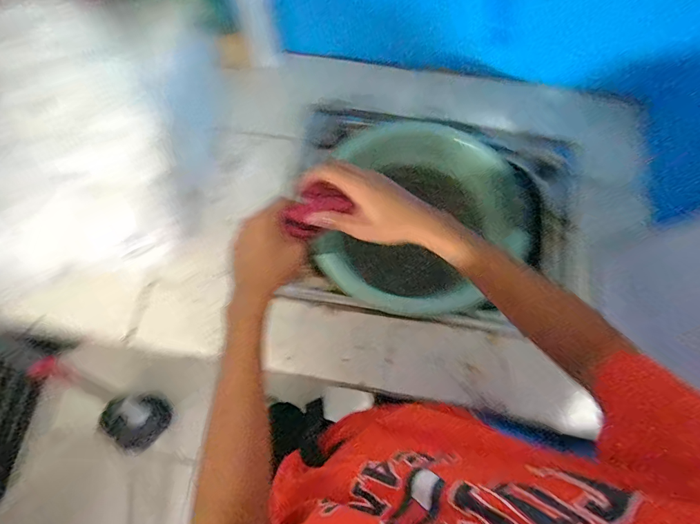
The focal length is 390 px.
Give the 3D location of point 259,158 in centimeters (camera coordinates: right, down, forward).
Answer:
(-16.4, -18.7, 70.4)

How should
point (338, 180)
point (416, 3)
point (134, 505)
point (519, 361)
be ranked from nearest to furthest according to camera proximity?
point (338, 180) → point (519, 361) → point (416, 3) → point (134, 505)

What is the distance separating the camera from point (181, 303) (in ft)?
2.199

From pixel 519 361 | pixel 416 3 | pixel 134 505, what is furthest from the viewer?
pixel 134 505

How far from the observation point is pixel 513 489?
0.901ft

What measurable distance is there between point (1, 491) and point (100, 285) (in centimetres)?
116.2

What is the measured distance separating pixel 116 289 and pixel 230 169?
27.4 cm

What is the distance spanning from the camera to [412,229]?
424mm

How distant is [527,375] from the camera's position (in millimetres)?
573

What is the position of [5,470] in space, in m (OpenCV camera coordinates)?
(-1.108, 0.671, 1.255)

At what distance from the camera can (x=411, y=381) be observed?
0.586 m

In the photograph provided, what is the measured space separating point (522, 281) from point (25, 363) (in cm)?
160.4

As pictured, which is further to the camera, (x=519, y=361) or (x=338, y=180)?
(x=519, y=361)

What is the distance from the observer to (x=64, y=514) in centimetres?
123.5

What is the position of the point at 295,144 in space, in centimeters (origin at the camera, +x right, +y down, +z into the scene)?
(-10.1, -21.8, 72.2)

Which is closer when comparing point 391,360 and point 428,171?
point 391,360

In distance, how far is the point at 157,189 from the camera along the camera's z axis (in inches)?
23.00

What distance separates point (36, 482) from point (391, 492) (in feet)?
4.937

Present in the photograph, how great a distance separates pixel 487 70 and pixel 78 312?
0.824 meters

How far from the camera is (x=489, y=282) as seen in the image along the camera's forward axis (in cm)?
42.3

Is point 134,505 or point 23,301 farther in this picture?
point 134,505

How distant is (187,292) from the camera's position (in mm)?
667

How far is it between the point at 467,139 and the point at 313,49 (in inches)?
13.48
